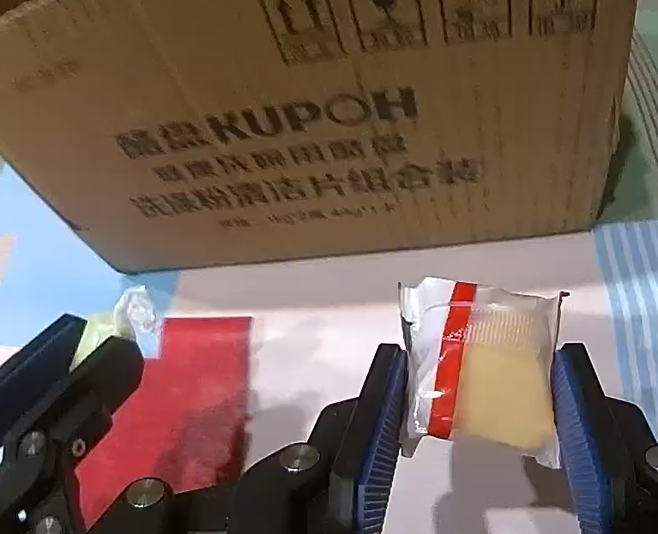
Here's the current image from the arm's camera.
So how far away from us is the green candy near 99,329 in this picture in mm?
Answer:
153 mm
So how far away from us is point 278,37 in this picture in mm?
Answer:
124 mm
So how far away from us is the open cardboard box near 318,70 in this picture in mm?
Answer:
133 mm
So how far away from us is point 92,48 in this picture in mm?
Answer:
130 mm
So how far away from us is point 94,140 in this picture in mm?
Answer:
166 mm
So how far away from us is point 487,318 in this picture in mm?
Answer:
114 mm
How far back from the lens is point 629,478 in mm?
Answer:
64 mm
